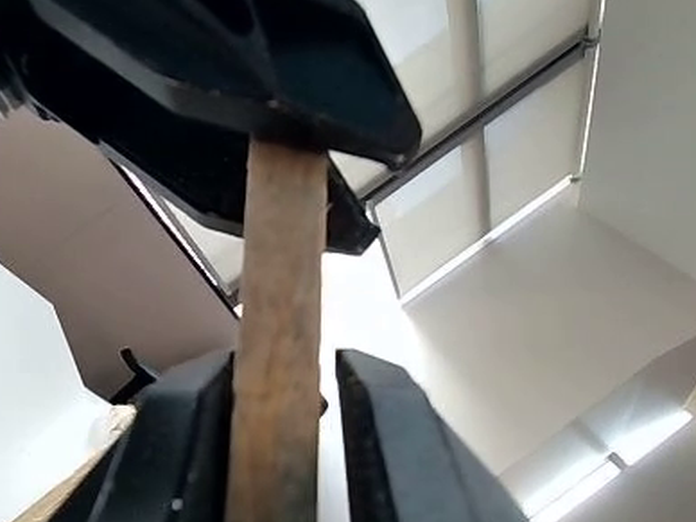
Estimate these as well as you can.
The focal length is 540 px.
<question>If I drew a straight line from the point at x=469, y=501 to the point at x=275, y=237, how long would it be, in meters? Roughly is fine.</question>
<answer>0.05</answer>
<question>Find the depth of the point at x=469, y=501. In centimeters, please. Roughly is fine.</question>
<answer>6</answer>
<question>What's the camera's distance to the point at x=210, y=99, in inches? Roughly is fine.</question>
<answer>3</answer>
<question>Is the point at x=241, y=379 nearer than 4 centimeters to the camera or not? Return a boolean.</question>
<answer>False</answer>
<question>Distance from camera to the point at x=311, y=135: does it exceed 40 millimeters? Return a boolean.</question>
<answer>True</answer>
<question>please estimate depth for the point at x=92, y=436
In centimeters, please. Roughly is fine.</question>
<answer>65</answer>
